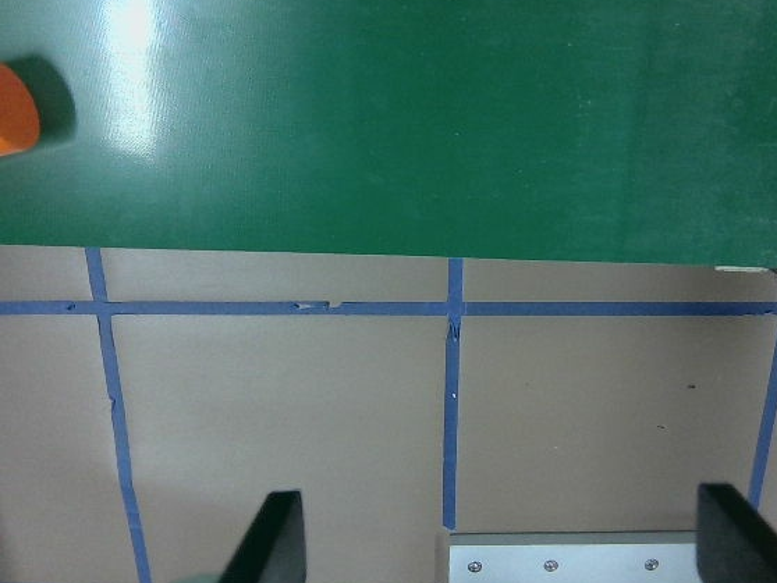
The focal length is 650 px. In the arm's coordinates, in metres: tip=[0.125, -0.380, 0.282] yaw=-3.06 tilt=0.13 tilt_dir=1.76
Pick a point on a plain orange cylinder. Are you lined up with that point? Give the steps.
Plain orange cylinder: at (20, 121)
Where the gripper would land: (459, 252)
Gap right in the picture ≈ -0.227 m
Gap up in the picture ≈ 0.095 m
Picture right, in the arm's axes = (cos(yaw), sin(yaw)) = (cos(-3.06), sin(-3.06)) = (-0.997, -0.082)
Picture up, in the arm's axes = (-sin(yaw), cos(yaw)) = (0.082, -0.997)
Move = gap right × picture right + gap up × picture up = -0.227 × (-0.997, -0.082) + 0.095 × (0.082, -0.997) = (0.234, -0.076) m
Target = tip + move = (0.125, -0.380) + (0.234, -0.076) = (0.359, -0.456) m
Distance to move = √(0.234² + (-0.076)²) = 0.246 m
Lined up (within 0.02 m)? 0.246 ≥ 0.02, so no
